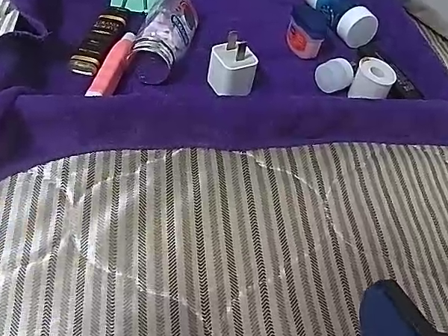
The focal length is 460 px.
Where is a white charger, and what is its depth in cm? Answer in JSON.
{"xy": [232, 69], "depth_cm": 29.5}
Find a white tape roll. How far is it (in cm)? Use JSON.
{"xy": [371, 76], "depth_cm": 30.2}
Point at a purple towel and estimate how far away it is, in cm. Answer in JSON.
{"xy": [223, 127], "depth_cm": 27.6}
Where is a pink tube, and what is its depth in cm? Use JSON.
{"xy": [109, 75], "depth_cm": 30.2}
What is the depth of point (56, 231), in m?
0.246
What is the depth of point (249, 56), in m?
0.305
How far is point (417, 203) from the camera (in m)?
0.274
